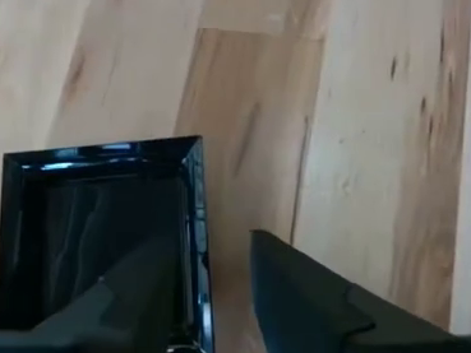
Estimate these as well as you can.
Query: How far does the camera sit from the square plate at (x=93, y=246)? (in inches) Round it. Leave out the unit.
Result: 5
